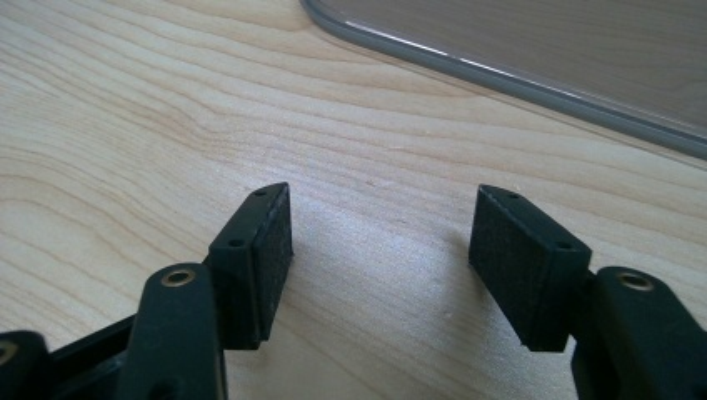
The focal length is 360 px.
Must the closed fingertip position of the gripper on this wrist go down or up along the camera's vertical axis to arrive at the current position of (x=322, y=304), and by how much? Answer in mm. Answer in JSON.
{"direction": "down", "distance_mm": 22}

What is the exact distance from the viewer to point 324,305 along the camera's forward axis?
0.100 meters

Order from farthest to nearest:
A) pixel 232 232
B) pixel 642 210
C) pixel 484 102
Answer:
pixel 484 102 → pixel 642 210 → pixel 232 232

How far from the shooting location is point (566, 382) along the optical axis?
0.296 ft

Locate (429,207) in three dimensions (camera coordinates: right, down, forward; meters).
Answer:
(0.024, 0.003, 0.115)

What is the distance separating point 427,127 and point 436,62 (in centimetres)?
3.4

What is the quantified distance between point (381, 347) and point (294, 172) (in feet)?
0.200

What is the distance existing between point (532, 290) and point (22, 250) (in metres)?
0.137

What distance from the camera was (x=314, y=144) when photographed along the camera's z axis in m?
0.127

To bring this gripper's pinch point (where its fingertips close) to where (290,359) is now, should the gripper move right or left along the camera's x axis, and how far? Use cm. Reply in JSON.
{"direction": "left", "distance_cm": 2.5}

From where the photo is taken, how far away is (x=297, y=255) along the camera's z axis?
0.350 ft

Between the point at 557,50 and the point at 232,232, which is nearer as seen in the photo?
the point at 232,232

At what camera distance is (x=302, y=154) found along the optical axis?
12.5cm

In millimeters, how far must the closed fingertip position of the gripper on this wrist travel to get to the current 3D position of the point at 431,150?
33

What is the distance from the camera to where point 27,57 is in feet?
0.488

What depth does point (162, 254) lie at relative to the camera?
0.107 m

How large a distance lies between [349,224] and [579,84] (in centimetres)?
10.8

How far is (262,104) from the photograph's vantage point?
0.448 ft

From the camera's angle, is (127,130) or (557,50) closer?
(127,130)

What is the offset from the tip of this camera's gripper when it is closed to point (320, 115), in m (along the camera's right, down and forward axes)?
(-0.021, -0.037, 0.021)

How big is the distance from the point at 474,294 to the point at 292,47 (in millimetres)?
120

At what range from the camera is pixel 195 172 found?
121 millimetres

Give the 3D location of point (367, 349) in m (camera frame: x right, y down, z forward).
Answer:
(0.004, 0.039, 0.094)

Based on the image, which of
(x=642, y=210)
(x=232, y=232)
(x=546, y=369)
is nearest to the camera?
(x=232, y=232)

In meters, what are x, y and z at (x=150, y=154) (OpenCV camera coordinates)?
(-0.070, -0.016, 0.125)

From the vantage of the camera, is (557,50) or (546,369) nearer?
(546,369)

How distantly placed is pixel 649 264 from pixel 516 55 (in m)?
0.091
